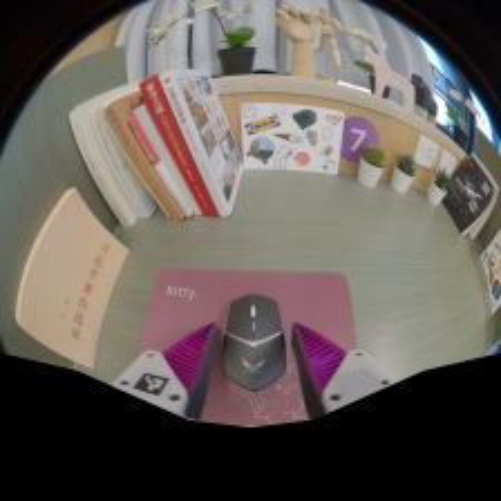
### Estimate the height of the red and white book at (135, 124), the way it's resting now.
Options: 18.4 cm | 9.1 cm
18.4 cm

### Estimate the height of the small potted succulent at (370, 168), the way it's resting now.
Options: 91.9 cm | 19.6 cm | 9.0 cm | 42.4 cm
9.0 cm

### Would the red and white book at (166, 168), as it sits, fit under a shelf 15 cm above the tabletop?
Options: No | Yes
No

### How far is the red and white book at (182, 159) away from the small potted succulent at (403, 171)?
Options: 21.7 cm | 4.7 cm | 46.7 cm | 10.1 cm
46.7 cm

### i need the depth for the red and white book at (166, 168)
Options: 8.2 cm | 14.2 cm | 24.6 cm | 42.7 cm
24.6 cm

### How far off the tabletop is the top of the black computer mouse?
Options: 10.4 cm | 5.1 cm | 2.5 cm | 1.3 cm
5.1 cm

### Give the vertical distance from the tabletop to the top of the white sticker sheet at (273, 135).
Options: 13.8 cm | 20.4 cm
13.8 cm

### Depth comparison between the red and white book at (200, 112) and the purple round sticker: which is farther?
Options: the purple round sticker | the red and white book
the purple round sticker

